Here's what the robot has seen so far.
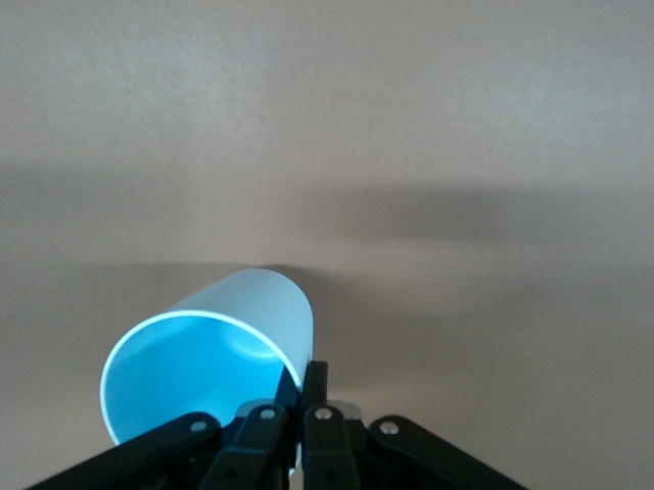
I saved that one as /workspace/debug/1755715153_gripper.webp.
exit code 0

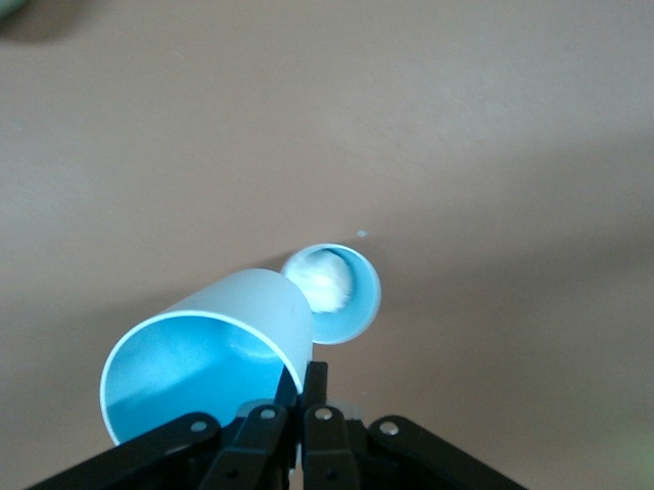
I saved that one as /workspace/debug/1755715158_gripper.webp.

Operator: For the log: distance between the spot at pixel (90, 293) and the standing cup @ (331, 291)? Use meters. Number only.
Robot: 0.210
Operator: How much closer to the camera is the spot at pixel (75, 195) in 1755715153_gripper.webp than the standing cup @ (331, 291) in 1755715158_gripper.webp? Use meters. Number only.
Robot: 0.149
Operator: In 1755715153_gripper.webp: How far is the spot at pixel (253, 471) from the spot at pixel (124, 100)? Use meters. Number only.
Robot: 0.189
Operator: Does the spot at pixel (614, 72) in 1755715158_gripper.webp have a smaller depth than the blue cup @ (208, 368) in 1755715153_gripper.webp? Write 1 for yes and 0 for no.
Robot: 0
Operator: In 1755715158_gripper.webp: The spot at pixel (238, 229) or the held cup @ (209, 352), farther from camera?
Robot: spot at pixel (238, 229)
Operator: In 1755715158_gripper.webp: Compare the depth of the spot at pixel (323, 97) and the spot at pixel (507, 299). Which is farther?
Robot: spot at pixel (507, 299)
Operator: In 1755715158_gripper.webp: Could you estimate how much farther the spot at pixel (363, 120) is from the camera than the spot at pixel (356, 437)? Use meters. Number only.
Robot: 0.246
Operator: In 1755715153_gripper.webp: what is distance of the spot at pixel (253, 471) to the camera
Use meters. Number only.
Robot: 0.089
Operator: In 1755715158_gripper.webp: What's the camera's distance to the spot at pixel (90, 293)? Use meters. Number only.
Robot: 0.341
